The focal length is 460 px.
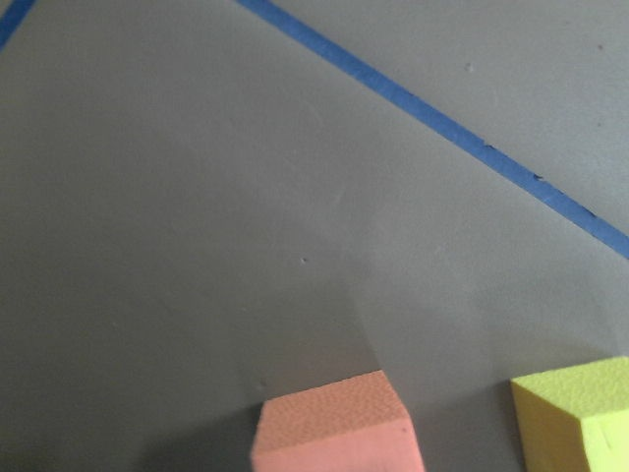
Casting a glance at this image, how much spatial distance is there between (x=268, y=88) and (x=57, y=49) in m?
0.11

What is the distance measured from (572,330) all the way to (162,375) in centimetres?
20.6

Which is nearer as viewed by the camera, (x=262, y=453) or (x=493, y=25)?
(x=262, y=453)

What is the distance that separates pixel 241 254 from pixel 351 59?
0.372ft

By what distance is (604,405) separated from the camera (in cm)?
18.4

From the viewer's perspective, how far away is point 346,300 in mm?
228

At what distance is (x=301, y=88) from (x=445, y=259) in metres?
0.11

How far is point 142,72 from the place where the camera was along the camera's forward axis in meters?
0.23

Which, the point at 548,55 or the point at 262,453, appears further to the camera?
the point at 548,55

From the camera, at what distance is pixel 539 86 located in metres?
0.23

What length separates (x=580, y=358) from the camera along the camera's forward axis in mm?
231

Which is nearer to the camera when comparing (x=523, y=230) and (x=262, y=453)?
(x=262, y=453)

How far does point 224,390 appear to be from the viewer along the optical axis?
22.5 cm

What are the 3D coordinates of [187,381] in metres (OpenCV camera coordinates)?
(-0.063, 0.070, 0.224)

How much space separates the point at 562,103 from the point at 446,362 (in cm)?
14.6

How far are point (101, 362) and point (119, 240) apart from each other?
0.197ft

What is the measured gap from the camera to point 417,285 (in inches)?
9.04

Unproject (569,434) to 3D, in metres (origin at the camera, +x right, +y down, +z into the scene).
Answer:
(0.104, 0.080, 0.185)

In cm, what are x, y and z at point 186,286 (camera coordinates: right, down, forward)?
(-6.4, 2.4, 22.6)

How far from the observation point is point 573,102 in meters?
0.24

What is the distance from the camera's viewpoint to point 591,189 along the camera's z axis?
235mm
